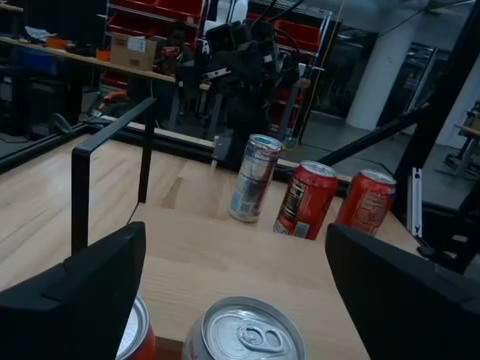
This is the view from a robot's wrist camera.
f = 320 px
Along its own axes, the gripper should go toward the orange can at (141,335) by 4cm left and 6cm down.
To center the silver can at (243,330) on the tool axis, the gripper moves 1cm right and 7cm down.
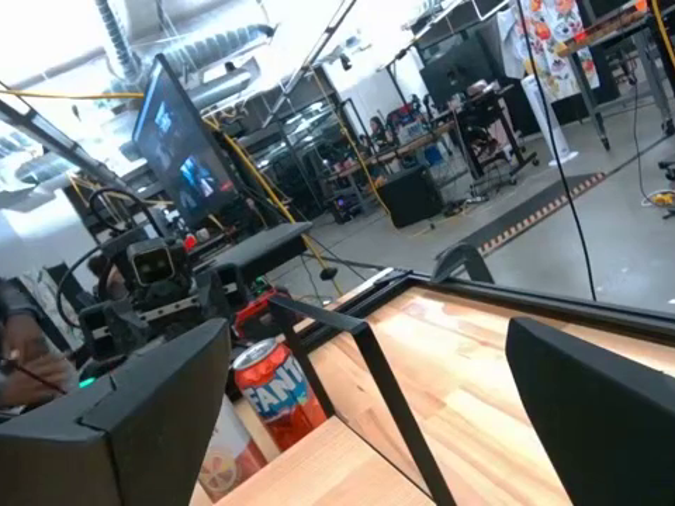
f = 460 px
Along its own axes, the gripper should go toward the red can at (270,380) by 7cm left and 22cm down.
